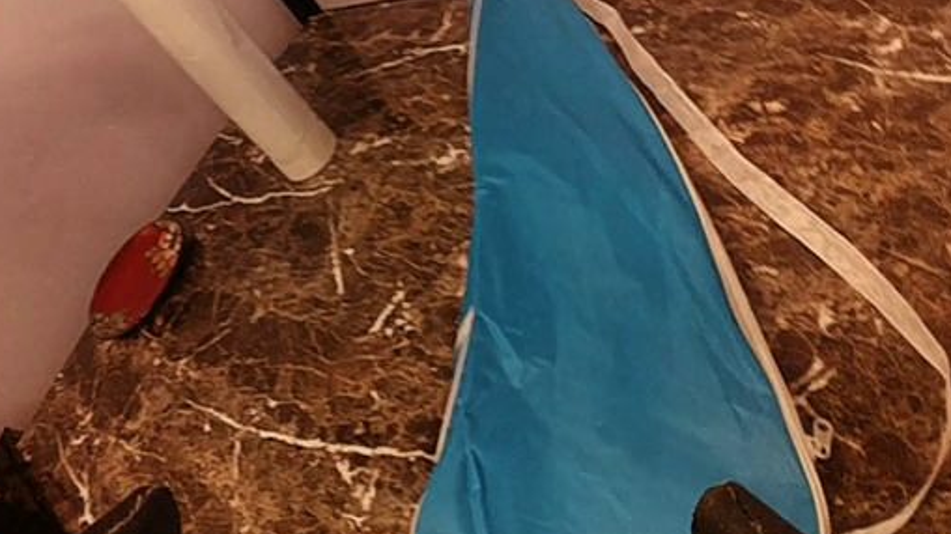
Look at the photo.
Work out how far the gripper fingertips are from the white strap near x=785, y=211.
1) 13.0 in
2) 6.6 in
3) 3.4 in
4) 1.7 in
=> 1
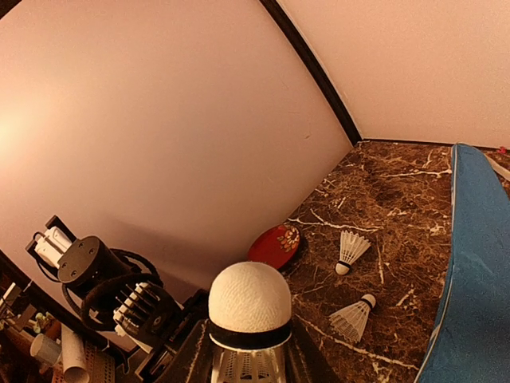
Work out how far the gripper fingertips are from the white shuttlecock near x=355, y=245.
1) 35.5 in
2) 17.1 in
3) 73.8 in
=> 2
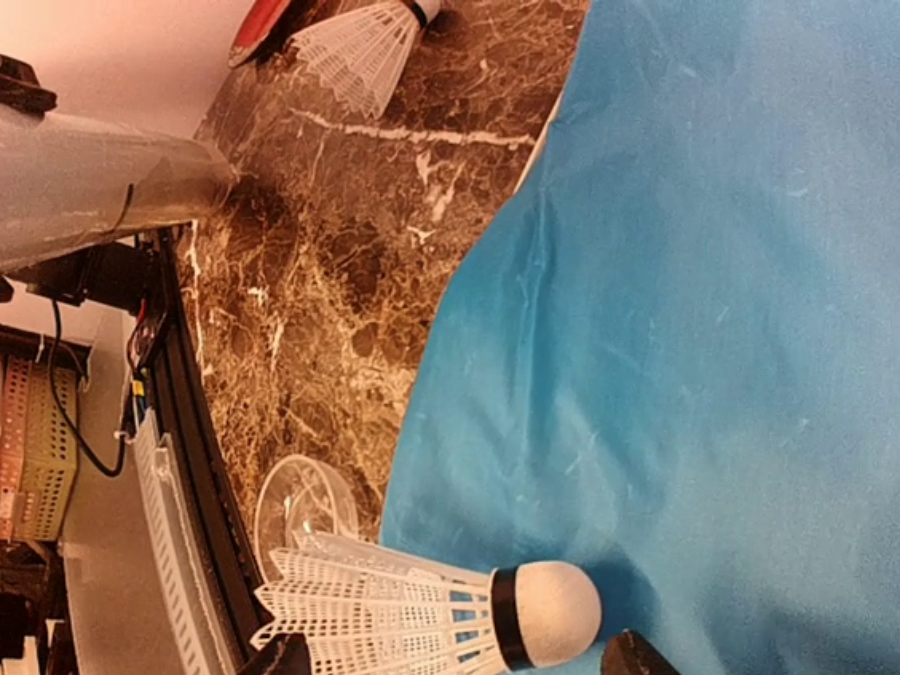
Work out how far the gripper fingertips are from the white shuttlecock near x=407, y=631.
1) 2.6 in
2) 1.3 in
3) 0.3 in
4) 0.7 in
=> 2
